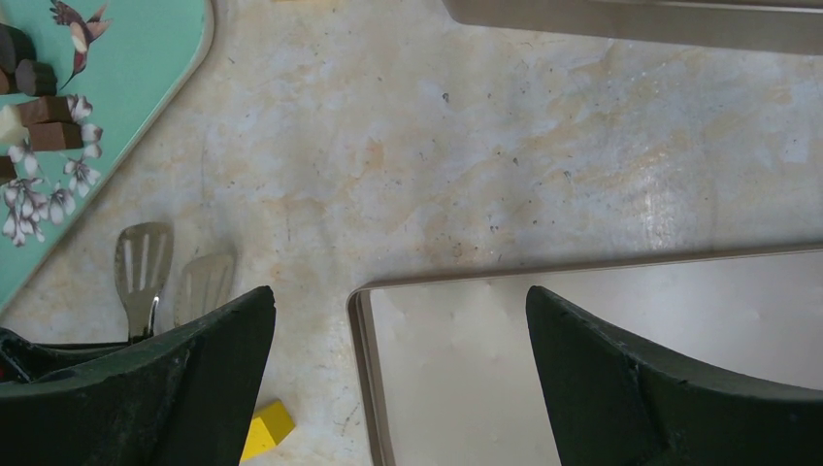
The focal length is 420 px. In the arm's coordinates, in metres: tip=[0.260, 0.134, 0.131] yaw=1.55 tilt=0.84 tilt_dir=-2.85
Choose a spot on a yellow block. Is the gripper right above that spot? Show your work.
Yellow block: pixel (273, 424)
Going straight down, the gripper lands at: (465, 254)
Error right in the image ≈ -0.134 m
Error up in the image ≈ -0.130 m
Image right, in the arm's axes = (cos(yaw), sin(yaw)) = (cos(1.55), sin(1.55)) = (0.021, 1.000)
Image up, in the arm's axes = (-sin(yaw), cos(yaw)) = (-1.000, 0.021)
Move = error right × image right + error up × image up = -0.134 × (0.021, 1.000) + (-0.130) × (-1.000, 0.021) = (0.127, -0.137) m
New position = tip + move = (0.260, 0.134) + (0.127, -0.137) = (0.387, -0.003) m
Distance to move = √(0.127² + (-0.137)²) = 0.187 m
Lined up (within 0.02 m)? 0.187 ≥ 0.02, so no
